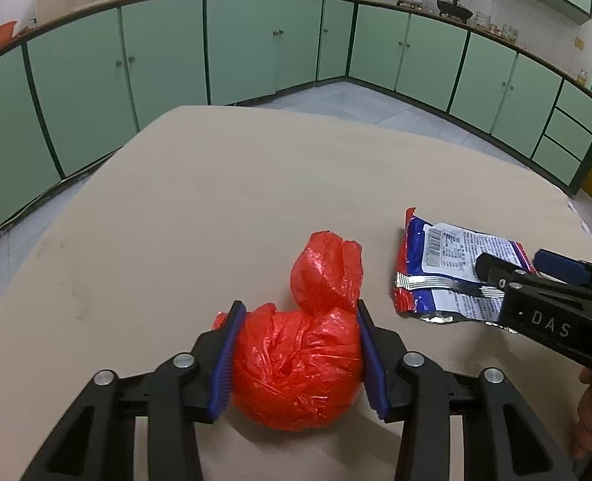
The 3D distance between the point at [96, 206] and the point at [298, 224] comes to 16.2 cm.
Seen from the camera, the point at [348, 148] lies at a depth of 24.9 cm.
Between the point at [96, 206] and the point at [388, 451], the one closer to the camera is the point at [388, 451].
Of the point at [492, 267] and the point at [301, 48], the one farther from the camera is the point at [301, 48].
Measured from the camera, the point at [298, 224] is 17.8 cm away.
